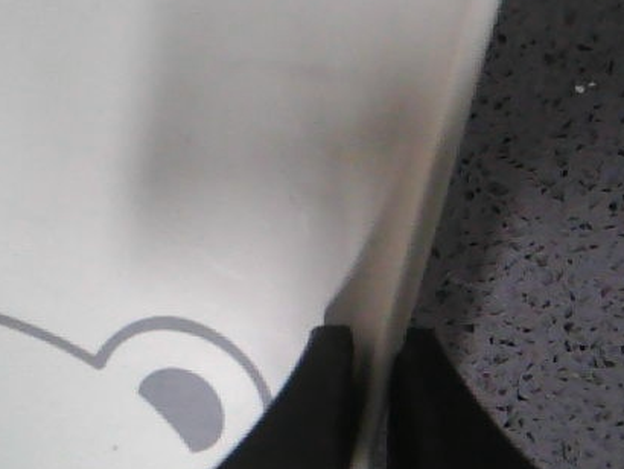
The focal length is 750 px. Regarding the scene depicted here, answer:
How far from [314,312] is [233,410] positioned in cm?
2.9

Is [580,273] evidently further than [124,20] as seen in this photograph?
Yes

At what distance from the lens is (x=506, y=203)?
16.3cm

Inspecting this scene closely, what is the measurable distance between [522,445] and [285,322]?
0.235 feet

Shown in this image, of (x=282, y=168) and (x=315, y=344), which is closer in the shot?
(x=315, y=344)

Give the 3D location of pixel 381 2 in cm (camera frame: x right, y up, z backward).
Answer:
(1.0, 3.5, -11.3)

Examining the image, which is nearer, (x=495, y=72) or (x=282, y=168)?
(x=282, y=168)

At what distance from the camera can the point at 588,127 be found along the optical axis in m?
0.156

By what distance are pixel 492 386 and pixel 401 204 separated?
0.221ft

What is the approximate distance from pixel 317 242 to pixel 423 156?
0.96 inches

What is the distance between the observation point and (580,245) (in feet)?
0.530

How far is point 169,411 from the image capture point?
0.500ft

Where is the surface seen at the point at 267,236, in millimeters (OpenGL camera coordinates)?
(-8, 0, -135)

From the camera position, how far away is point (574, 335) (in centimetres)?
16.6

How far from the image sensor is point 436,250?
6.64 inches

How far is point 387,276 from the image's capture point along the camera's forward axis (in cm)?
12.5

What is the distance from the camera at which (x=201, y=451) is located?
156 millimetres
